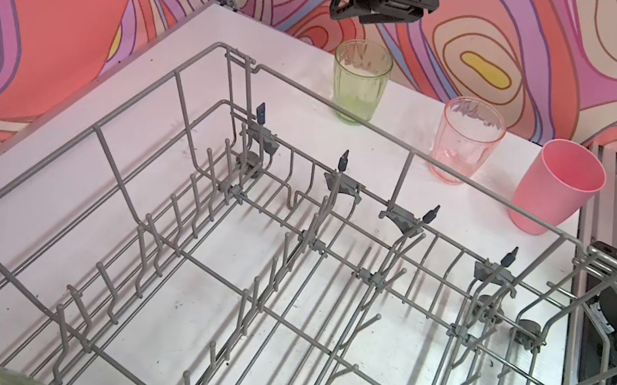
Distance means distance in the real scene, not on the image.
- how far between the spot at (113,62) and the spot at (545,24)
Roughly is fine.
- 67 cm
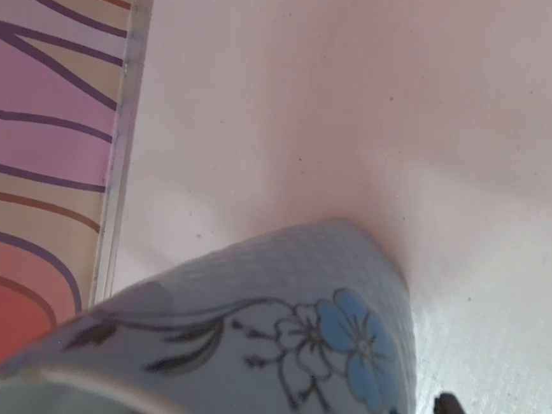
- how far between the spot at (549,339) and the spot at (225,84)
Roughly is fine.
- 15 cm
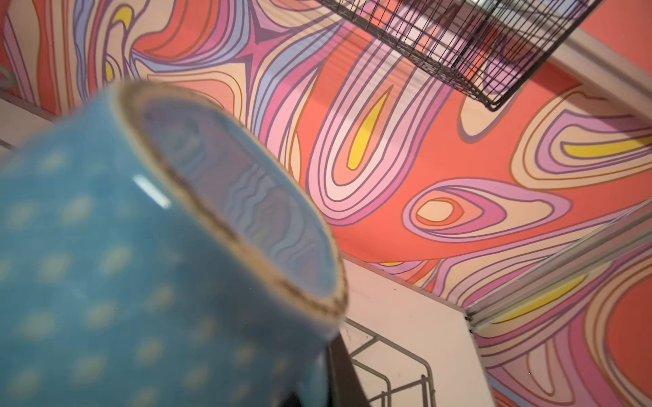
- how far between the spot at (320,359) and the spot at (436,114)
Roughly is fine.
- 40 cm
